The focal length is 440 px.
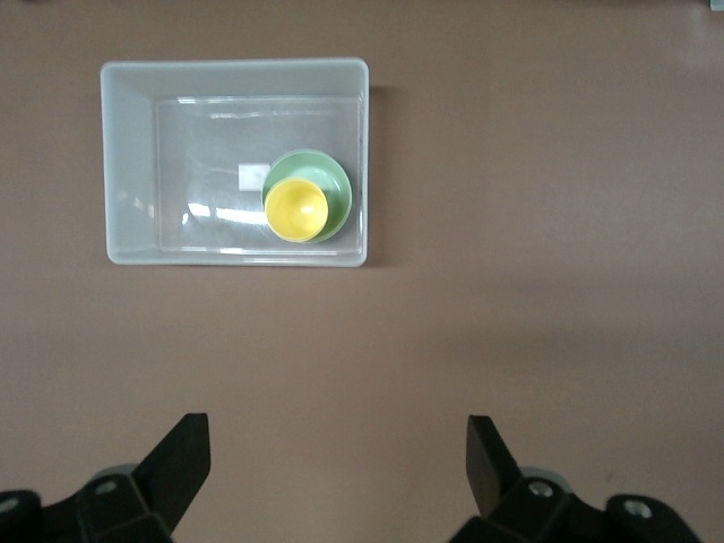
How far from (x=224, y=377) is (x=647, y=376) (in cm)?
60.8

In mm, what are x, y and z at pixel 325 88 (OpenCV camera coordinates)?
(-54, -250, 583)

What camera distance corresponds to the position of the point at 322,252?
0.622 m

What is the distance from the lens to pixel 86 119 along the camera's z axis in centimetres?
61.9

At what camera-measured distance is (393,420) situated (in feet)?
2.092

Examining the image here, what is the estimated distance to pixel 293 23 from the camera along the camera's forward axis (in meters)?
0.599

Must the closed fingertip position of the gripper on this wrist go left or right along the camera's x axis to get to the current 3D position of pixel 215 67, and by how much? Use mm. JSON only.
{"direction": "left", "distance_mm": 169}

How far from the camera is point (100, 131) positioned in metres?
0.620

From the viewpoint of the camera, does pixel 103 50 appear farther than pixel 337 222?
Yes

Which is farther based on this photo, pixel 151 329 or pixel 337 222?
pixel 151 329

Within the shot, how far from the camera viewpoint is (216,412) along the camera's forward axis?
0.647 m

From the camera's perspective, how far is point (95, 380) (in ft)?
2.134

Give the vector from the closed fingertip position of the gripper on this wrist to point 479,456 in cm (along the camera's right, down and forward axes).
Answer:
(4.5, -0.7, -2.9)

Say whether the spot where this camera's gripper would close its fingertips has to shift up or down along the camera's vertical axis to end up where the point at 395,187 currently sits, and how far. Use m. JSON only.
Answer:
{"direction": "up", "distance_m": 0.186}

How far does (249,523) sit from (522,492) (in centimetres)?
67.7

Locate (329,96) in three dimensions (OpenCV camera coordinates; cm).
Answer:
(-5.0, -24.8, 60.4)

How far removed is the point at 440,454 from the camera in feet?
2.097

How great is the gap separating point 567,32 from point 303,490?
747mm

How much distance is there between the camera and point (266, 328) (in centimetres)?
63.4

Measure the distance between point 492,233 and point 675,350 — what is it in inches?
12.13

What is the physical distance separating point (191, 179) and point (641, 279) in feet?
2.129

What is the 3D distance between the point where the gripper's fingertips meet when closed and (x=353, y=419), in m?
0.498

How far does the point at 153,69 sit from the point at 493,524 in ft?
1.975

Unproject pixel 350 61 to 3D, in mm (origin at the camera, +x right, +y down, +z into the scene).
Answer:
(-18, -245, 497)
